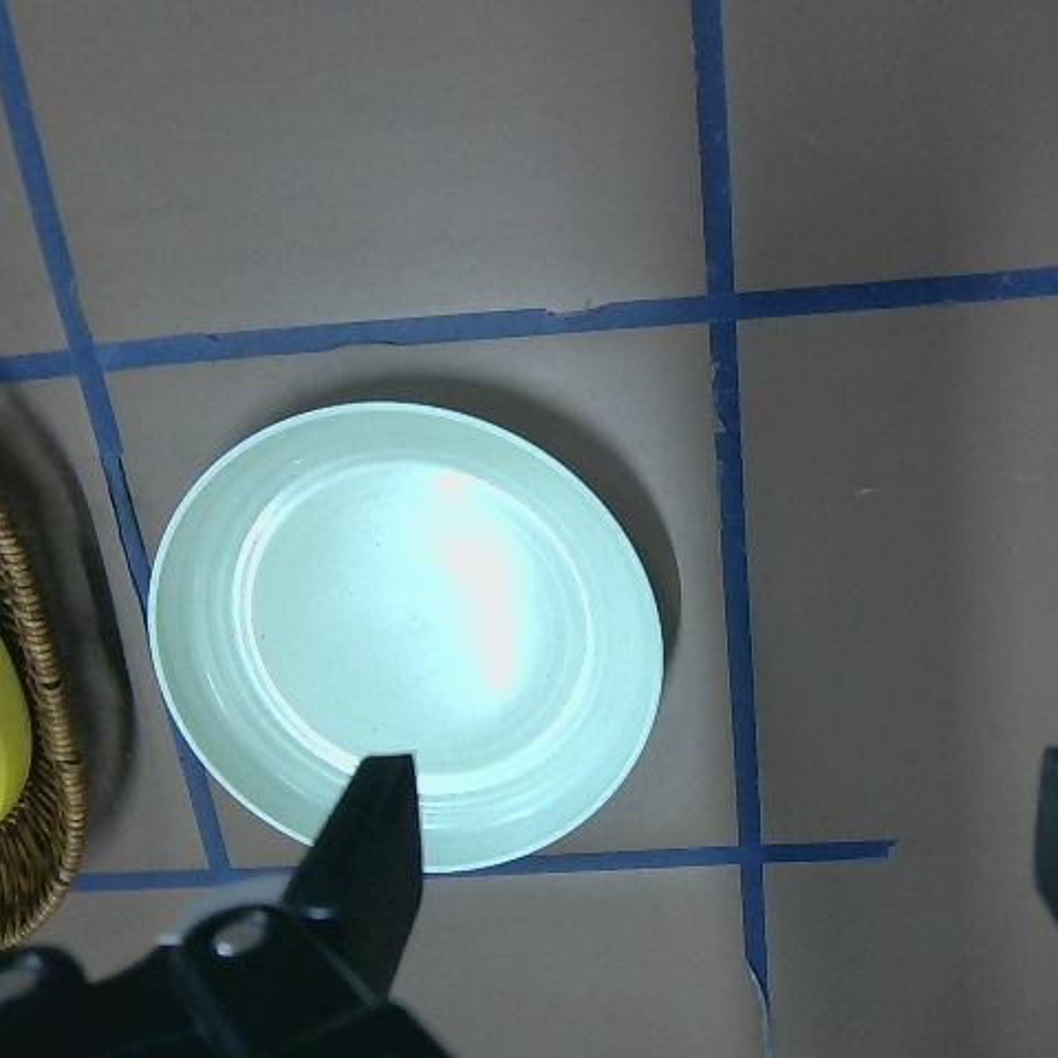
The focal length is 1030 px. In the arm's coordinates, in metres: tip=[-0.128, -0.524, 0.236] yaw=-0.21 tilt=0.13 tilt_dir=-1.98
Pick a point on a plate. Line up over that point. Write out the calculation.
Plate: at (386, 578)
Where the gripper would land: (711, 425)
Error right in the picture: about -0.127 m
Error up in the picture: about -0.059 m
Picture right, in the arm's axes = (cos(yaw), sin(yaw)) = (cos(-0.21), sin(-0.21)) = (0.978, -0.208)
Picture up, in the arm's axes = (-sin(yaw), cos(yaw)) = (0.208, 0.978)
Move = error right * picture right + error up * picture up = -0.127 * (0.978, -0.208) + (-0.059) * (0.208, 0.978) = (-0.136, -0.031) m
Target = tip + move = (-0.128, -0.524) + (-0.136, -0.031) = (-0.264, -0.555) m
Length of the move = sqrt((-0.136)^2 + (-0.031)^2) = 0.139 m
Already lined up (within 0.02 m)? 0.139 >= 0.02, so no
